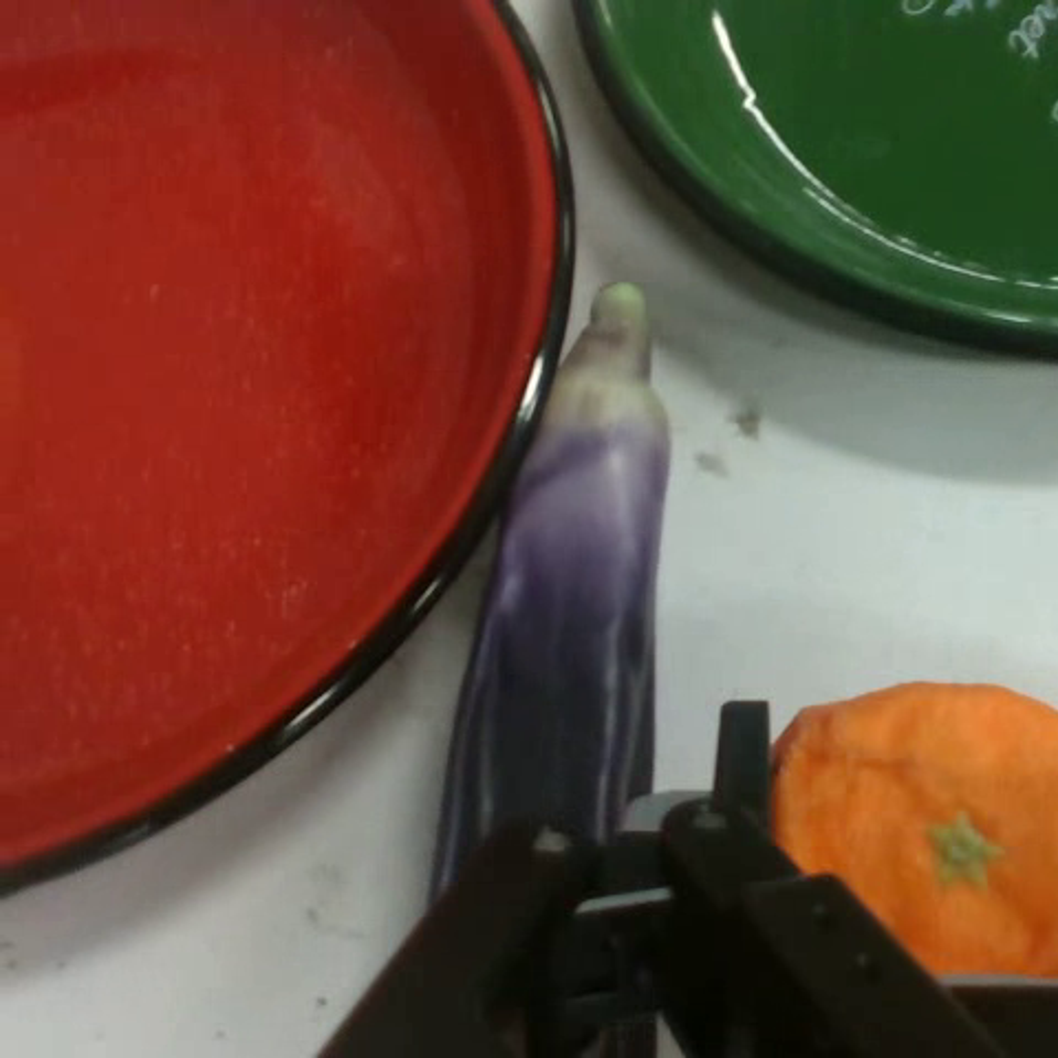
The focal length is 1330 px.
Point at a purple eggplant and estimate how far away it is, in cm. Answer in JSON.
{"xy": [565, 598], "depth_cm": 22.5}
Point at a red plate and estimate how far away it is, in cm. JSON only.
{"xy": [245, 395], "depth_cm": 27.7}
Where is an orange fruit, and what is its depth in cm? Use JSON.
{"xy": [951, 834], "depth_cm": 15.5}
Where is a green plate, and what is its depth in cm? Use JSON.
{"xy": [1039, 199], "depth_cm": 27.5}
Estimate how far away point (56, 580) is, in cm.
26.6
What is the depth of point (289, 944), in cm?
23.9
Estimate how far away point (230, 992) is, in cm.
23.7
